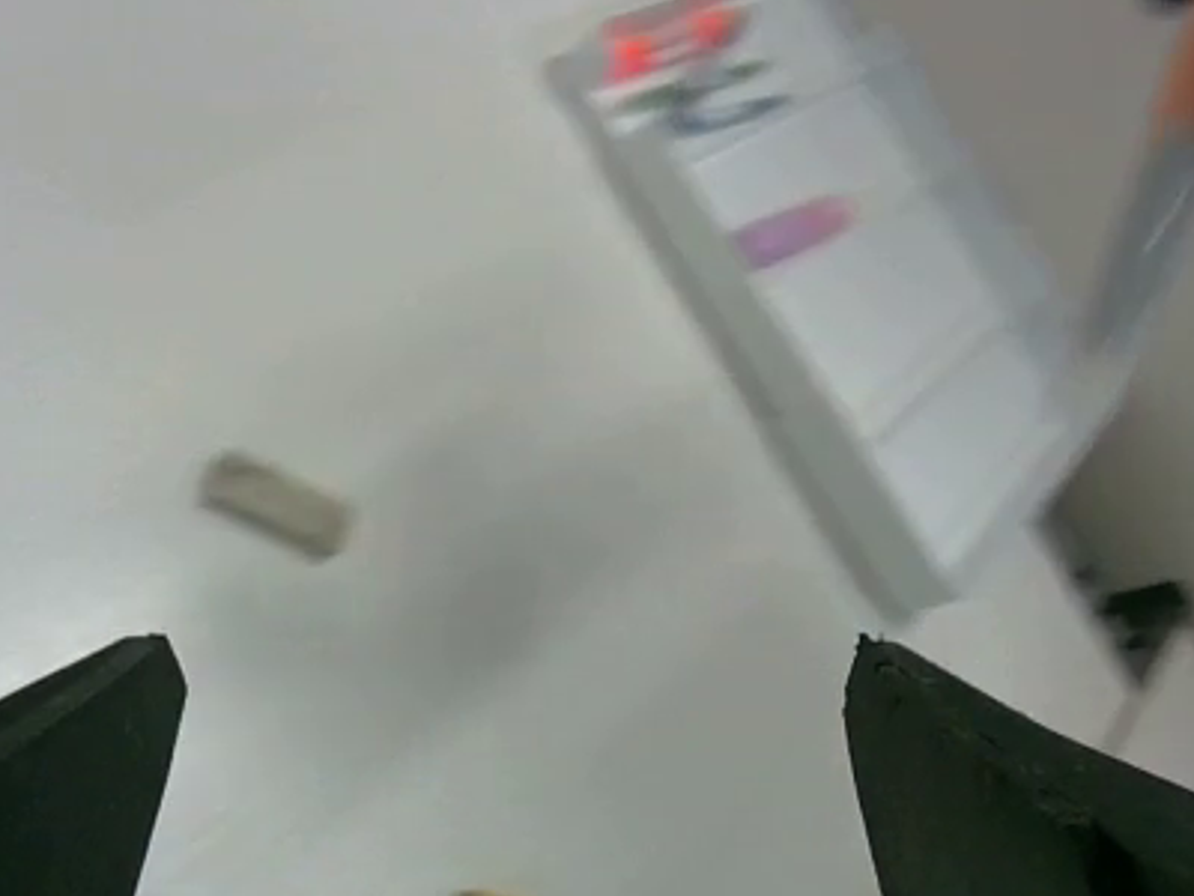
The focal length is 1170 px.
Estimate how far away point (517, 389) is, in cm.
53.2
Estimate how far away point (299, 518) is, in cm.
44.0
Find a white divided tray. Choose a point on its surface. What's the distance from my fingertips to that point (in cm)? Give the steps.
Where the fingertips would meet: at (501, 667), depth ≈ 14.9 cm
White divided tray: at (896, 353), depth ≈ 70.4 cm
Forward = object depth - fingertip depth = 70.4 - 14.9 = 55.5 cm
Right of the fingertips ≈ 21.3 cm
Down from the fingertips ≈ -11.9 cm
Distance = sqrt(forward^2 + right^2 + down^2) = sqrt(55.5^2 + 21.3^2 + (-11.9)^2) = 60.6 cm
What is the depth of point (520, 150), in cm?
57.8
